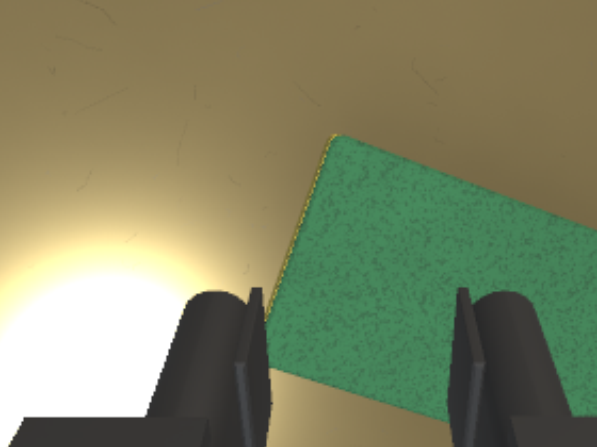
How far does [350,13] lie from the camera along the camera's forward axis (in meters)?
0.23

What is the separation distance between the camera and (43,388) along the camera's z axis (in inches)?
9.63

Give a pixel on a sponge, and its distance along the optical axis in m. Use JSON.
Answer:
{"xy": [410, 267], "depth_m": 0.211}

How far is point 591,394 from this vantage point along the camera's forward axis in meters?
0.22

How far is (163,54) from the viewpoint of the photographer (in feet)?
0.76

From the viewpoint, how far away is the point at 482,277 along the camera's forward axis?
0.21 meters

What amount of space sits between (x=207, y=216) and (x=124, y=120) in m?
0.04

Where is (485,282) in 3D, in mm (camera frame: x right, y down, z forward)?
(58, 18, 211)

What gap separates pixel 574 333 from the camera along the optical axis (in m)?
0.21

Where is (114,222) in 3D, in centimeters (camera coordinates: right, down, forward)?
(-5.9, 0.0, 23.7)

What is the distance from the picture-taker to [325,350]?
0.701ft

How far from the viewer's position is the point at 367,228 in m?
0.21
